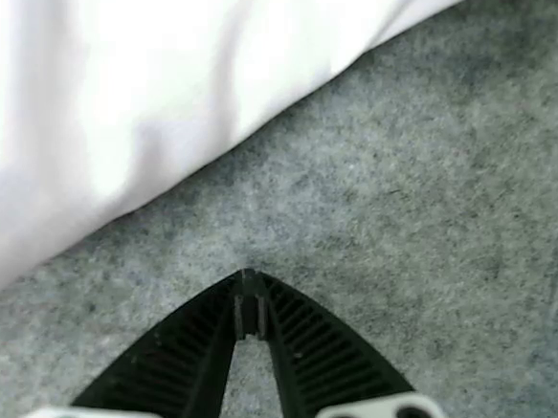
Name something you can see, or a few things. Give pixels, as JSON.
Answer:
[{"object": "white shirt", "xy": [122, 84]}]

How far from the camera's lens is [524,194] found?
12.6cm

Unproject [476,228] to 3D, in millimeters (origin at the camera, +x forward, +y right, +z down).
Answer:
(126, 56, 5)

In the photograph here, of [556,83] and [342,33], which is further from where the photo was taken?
[556,83]

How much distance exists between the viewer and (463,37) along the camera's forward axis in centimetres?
11.7

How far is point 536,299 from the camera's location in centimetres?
13.1

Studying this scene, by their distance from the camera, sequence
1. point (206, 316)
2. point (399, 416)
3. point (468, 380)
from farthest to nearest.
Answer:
point (468, 380) > point (206, 316) > point (399, 416)

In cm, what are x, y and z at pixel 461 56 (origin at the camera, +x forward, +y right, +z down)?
(11.8, 4.9, -4.1)

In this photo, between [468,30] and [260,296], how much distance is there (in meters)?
0.089

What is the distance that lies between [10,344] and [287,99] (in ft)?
0.340

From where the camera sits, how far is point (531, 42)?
11.8cm

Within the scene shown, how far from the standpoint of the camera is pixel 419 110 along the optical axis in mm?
120

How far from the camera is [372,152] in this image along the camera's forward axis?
0.121 meters

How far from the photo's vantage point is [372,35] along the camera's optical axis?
9.5 cm

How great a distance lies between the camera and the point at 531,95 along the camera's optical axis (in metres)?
0.121

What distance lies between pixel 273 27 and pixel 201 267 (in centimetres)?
6.9

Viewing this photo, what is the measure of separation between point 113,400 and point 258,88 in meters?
0.067

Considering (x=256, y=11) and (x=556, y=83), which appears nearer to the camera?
(x=256, y=11)
